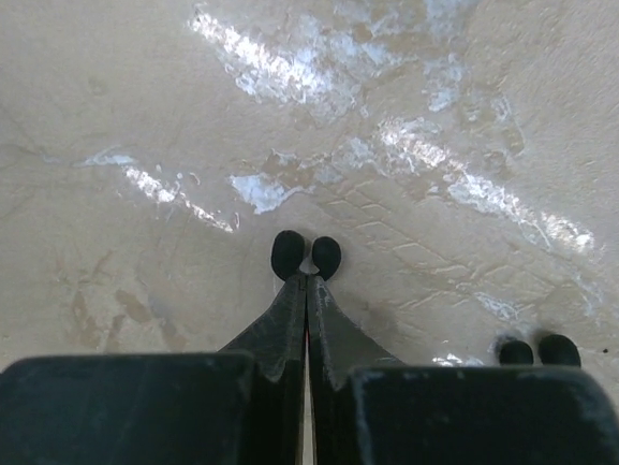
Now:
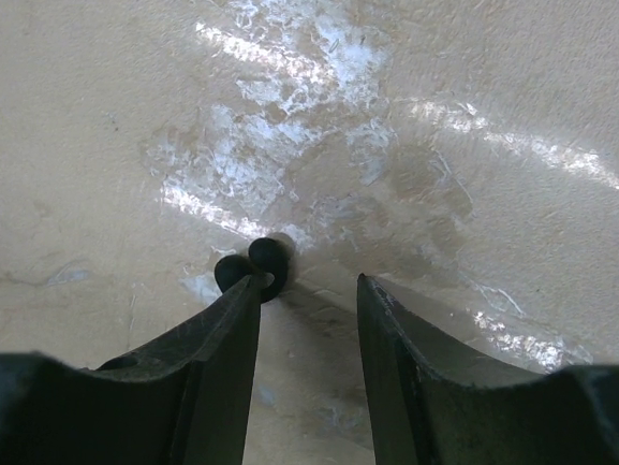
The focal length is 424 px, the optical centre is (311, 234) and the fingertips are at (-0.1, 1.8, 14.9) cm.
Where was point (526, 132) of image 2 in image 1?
[581, 88]
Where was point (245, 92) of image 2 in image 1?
[336, 9]
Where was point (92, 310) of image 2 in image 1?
[128, 197]
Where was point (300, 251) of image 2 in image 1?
[359, 165]
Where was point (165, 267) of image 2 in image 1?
[219, 163]
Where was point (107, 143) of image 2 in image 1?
[185, 32]
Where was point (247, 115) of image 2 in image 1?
[334, 30]
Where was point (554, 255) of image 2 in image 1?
[586, 198]
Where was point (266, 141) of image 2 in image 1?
[348, 57]
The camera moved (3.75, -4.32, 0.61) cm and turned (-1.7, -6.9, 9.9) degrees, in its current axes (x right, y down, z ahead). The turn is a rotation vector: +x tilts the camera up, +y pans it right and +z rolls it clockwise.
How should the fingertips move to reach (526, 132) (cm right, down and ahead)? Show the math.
Match in image 1: (581, 88)
Lens distortion: small
With the camera's turn undone = (581, 88) rotated by (1.7, 6.9, -9.9) degrees = (629, 7)
Disparity in y = 7 - 132 = -125 px
Pixels from centre = 7 - 234 = -227 px
Depth = (focal length · move down - pixels from centre · move ahead) / disparity = (424 · (-4.32) - (-227) · 0.61) / (-125) = (-1831.68 - (-138.47)) / (-125) = -1693.21 / (-125) = 13.5 cm
Right of the camera = (x - centre x) · depth / focal length = (526 - 311) · 13.5 / 424 = 6.8 cm
Down from the camera = (y - centre y) · depth / focal length = (132 - 234) · 13.5 / 424 = -3.2 cm
Offset = (right, down, depth) - fingertips = (6.8, -3.2, 13.5) - (-0.1, 1.8, 14.9) = (6.9, -5.0, -1.4) cm
Would closing now pinch that exact spot? no
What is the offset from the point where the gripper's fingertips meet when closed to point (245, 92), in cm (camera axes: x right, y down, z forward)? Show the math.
Match in image 1: (336, 9)
Lens distortion: small
With the camera's turn undone = (336, 9) rotated by (1.7, 6.9, -9.9) degrees = (347, -15)
Disparity in y = -15 - 92 = -107 px
Pixels from centre = -15 - 234 = -249 px
Depth = (focal length · move down - pixels from centre · move ahead) / disparity = (424 · (-4.32) - (-249) · 0.61) / (-107) = (-1831.68 - (-151.89)) / (-107) = -1679.79 / (-107) = 15.7 cm
Right of the camera = (x - centre x) · depth / focal length = (245 - 311) · 15.7 / 424 = -2.4 cm
Down from the camera = (y - centre y) · depth / focal length = (92 - 234) · 15.7 / 424 = -5.3 cm
Offset = (right, down, depth) - fingertips = (-2.4, -5.3, 15.7) - (-0.1, 1.8, 14.9) = (-2.3, -7.1, 0.8) cm
Would closing now pinch that exact spot? no
